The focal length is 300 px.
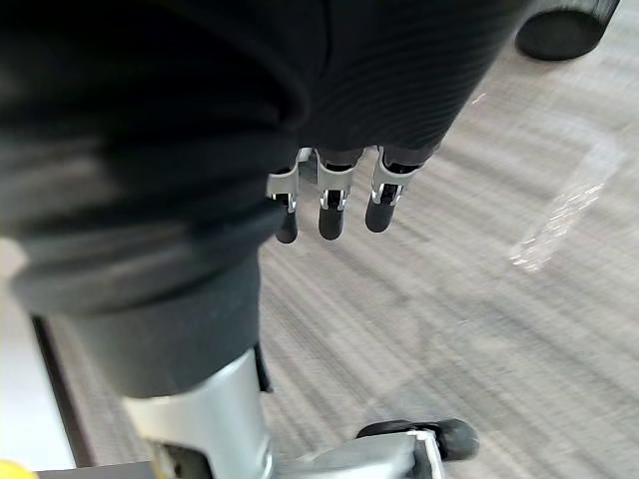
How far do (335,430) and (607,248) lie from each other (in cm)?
56.4

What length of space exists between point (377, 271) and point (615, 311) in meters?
0.381

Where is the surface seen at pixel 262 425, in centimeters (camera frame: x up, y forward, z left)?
(-4.3, 7.5, 1.2)

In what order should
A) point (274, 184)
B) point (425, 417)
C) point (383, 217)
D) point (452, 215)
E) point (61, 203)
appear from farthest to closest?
point (452, 215) → point (425, 417) → point (383, 217) → point (274, 184) → point (61, 203)

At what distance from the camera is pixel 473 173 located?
2.123ft

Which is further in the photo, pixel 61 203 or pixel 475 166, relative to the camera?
pixel 475 166

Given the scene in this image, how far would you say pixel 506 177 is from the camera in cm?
61.8

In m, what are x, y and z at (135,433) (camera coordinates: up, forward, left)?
(-0.431, 0.712, 0.413)

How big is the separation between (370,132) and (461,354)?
54.6cm

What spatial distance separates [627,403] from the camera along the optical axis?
1.377 ft

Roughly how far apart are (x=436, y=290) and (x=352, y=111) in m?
0.567

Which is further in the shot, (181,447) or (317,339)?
(317,339)

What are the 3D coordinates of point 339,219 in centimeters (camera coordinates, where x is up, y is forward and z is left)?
(2.0, 18.4, -1.8)

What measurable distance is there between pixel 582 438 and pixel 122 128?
634 millimetres

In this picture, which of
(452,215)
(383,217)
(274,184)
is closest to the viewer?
(274,184)

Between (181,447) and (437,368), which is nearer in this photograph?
(181,447)

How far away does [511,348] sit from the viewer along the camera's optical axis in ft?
1.635

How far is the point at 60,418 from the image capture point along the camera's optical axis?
0.718 metres

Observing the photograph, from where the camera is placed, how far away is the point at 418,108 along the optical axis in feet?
0.238

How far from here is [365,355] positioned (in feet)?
1.894

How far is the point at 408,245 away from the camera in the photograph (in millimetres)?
633

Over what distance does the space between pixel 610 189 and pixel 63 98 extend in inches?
30.31

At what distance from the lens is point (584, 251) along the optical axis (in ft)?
1.694
